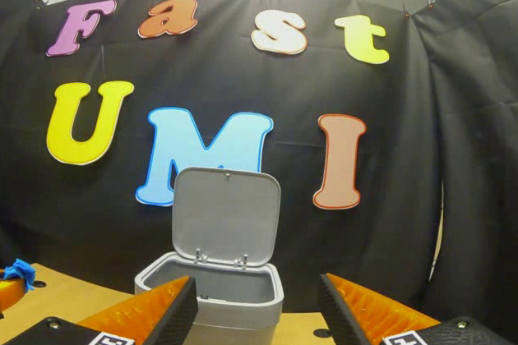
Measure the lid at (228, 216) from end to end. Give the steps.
Physical size: about 20.1 cm
Endpoints: (172, 211), (277, 221)
Size in the image = sqrt((277 - 172)^2 + (221 - 211)^2) = 105 px
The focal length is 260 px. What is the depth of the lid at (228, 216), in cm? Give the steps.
Distance = focal length * physical size / size in the image = 260 * 20.1 / 105 = 49.8 cm
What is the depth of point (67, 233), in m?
0.663
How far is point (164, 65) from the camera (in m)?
0.740
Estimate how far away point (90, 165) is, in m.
0.680
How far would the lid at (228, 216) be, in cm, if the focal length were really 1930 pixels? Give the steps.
Distance = focal length * physical size / size in the image = 1930 * 20.1 / 105 = 369.5 cm
